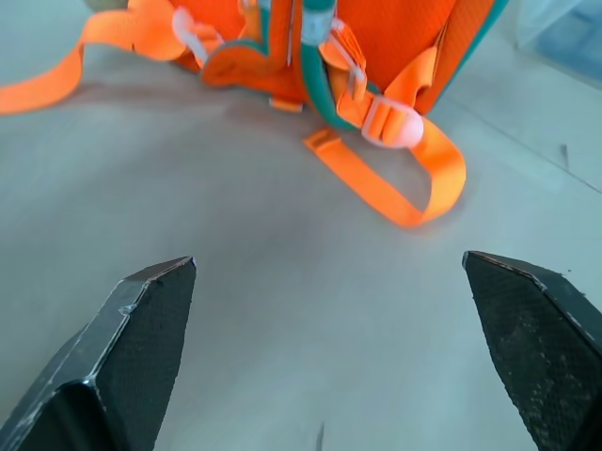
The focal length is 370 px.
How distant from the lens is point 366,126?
23.2cm

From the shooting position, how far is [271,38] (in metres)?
0.223

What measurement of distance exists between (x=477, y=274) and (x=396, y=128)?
5.92 inches

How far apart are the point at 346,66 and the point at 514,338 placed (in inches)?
7.07

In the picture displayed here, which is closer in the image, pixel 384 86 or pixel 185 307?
pixel 185 307

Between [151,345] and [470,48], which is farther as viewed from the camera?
[470,48]

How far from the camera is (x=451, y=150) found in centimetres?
23.2

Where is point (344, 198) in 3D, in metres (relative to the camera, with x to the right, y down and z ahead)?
(0.031, -0.017, 0.240)

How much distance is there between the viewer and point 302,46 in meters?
0.211

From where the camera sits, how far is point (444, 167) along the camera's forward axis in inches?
9.01

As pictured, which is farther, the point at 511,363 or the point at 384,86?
the point at 384,86

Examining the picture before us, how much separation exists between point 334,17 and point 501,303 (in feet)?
0.607

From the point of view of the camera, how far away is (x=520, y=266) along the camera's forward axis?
0.081 m

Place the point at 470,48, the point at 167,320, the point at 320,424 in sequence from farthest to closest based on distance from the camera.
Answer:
1. the point at 470,48
2. the point at 320,424
3. the point at 167,320

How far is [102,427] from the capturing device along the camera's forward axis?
0.060m

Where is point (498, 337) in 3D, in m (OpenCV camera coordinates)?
(0.047, 0.026, 0.086)

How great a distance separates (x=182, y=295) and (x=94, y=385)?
36 mm

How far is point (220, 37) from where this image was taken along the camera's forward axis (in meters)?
0.258

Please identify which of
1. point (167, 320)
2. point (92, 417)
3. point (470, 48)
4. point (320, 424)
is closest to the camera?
point (92, 417)

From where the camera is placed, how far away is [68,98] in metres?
0.259

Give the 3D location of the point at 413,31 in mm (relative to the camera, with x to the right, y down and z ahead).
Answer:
(68, -112, 212)
